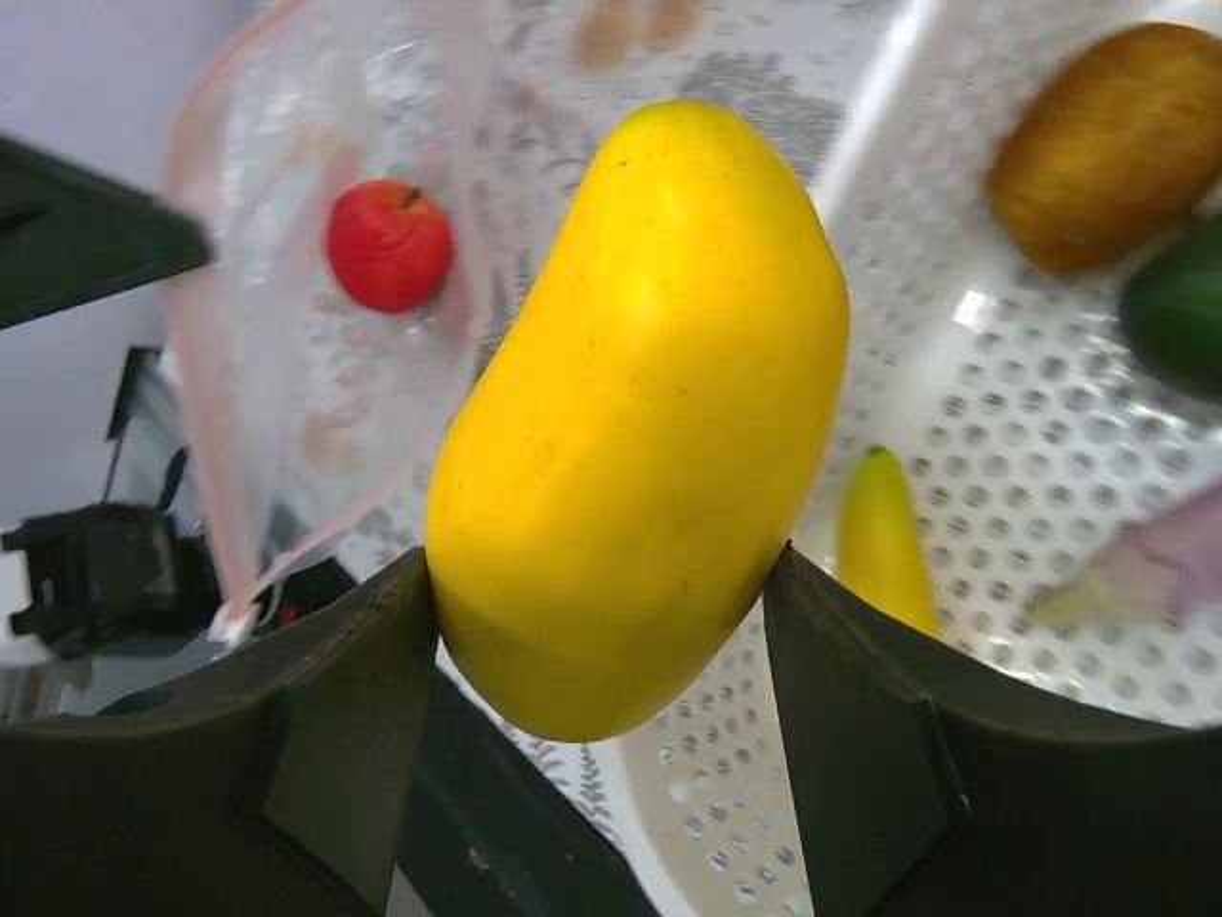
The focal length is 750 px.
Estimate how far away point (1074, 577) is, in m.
0.234
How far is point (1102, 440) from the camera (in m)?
0.233
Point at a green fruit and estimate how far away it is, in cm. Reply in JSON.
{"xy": [1173, 297], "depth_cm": 17.9}
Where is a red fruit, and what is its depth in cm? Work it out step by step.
Pixel: (388, 234)
Edge pixels: (368, 306), (408, 184)
Apparent size = sqrt((408 - 368)^2 + (306 - 184)^2) = 128 px
Actual size ≈ 6.9 cm
Depth = focal length * actual size / apparent size = 750 * 6.9 / 128 = 40.4 cm
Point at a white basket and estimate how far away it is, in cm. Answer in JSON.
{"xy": [990, 373], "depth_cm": 25.1}
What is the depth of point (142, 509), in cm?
43.0
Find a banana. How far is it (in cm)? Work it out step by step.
Pixel: (881, 564)
Edge pixels: (840, 556), (919, 538)
Apparent size = sqrt((919 - 840)^2 + (556 - 538)^2) = 81 px
Actual size ≈ 2.6 cm
Depth = focal length * actual size / apparent size = 750 * 2.6 / 81 = 24.1 cm
